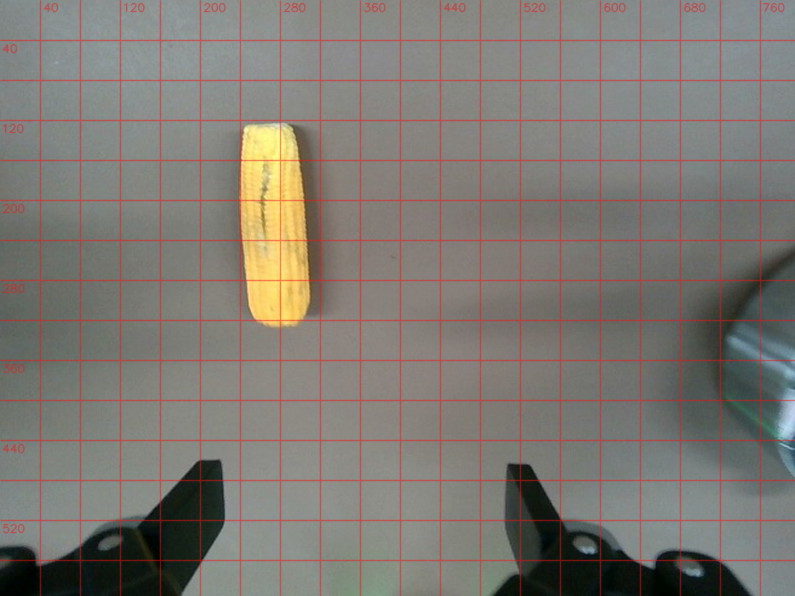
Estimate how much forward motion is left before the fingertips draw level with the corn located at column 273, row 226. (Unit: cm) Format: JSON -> {"value_cm": 19.9}
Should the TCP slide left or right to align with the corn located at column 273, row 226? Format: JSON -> {"value": "left"}
